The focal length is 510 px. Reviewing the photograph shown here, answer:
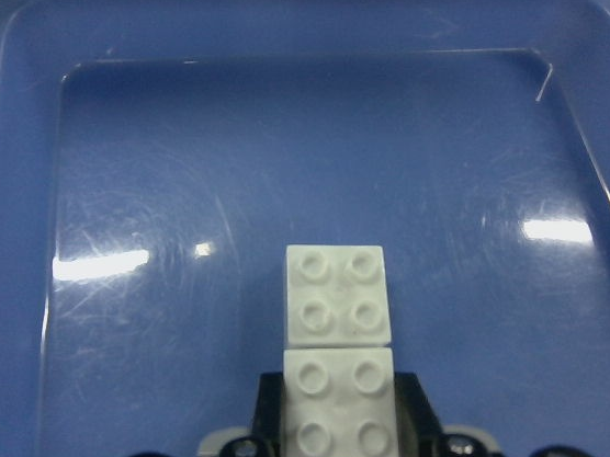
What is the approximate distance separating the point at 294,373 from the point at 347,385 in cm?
1.5

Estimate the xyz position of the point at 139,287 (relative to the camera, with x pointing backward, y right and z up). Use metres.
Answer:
(-0.175, -0.057, -0.020)

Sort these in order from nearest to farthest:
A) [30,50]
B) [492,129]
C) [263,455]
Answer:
[263,455]
[30,50]
[492,129]

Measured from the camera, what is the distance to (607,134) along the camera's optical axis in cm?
21.0

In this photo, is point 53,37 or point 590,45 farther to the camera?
point 590,45

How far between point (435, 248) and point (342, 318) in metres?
0.055

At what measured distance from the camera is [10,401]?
0.494ft

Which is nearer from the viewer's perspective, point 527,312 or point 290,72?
point 527,312

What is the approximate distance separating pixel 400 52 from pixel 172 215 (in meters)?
0.127

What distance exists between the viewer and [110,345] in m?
0.166

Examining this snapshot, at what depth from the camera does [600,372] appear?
178mm

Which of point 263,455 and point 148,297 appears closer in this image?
point 263,455

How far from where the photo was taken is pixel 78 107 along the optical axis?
20.1 cm

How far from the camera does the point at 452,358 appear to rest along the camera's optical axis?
0.575 feet

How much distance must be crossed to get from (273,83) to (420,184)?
0.247ft

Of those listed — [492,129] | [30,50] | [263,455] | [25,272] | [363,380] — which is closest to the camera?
[263,455]

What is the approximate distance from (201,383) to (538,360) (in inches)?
4.55

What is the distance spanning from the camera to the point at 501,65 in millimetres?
232

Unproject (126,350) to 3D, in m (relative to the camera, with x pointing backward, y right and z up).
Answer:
(-0.166, -0.058, -0.040)

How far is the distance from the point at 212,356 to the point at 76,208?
74 mm

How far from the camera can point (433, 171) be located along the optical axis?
0.206 metres

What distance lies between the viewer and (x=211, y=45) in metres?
0.214

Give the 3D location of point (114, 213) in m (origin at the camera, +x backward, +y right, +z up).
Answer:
(-0.185, -0.069, 0.006)
